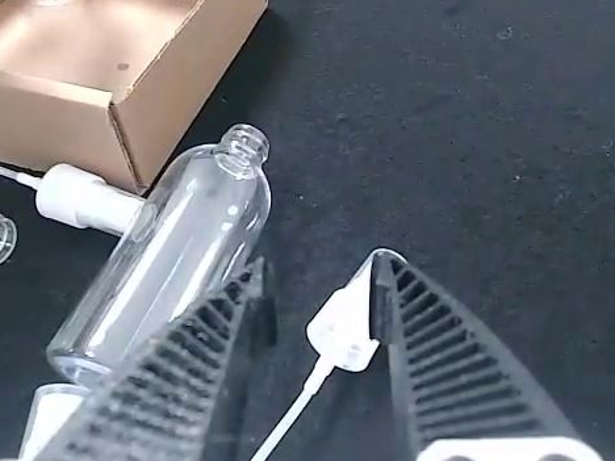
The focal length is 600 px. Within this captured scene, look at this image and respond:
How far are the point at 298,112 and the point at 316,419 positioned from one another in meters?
0.138

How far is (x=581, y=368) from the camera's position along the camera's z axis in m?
0.195

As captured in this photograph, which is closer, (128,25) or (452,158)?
(452,158)

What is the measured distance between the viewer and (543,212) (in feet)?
0.759

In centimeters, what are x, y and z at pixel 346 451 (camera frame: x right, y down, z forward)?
(1.2, 6.7, 18.4)

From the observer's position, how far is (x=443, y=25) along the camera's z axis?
0.990 ft

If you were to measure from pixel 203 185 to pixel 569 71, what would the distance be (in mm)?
187

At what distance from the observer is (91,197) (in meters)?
0.225

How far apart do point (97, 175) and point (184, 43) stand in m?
0.062

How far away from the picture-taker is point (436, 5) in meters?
0.312

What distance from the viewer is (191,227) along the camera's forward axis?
19.7 cm

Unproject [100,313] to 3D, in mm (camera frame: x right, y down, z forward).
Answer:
(-60, 24, 177)

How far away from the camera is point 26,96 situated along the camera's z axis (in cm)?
21.4

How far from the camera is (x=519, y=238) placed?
22.5 centimetres

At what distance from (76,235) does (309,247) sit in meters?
0.090

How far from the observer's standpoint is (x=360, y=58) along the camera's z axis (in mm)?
288

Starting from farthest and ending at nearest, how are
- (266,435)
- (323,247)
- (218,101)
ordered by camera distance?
1. (218,101)
2. (323,247)
3. (266,435)

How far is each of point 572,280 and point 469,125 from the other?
0.271ft

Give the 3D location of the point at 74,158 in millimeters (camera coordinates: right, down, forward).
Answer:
(-90, -28, 233)

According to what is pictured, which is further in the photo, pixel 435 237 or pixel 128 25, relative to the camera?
pixel 128 25

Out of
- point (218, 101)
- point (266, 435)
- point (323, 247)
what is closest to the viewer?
point (266, 435)

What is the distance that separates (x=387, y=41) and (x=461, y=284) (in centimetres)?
14.2
